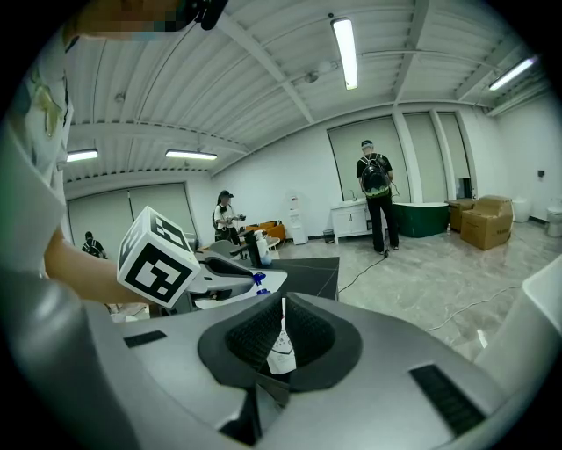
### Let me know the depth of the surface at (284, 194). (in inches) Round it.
approximately 140 in

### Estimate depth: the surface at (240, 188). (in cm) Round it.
approximately 413 cm

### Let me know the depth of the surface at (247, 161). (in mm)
approximately 3813 mm

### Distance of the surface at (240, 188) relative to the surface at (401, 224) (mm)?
approximately 4446 mm

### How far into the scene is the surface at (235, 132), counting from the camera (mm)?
approximately 2698 mm

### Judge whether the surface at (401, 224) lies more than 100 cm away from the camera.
yes

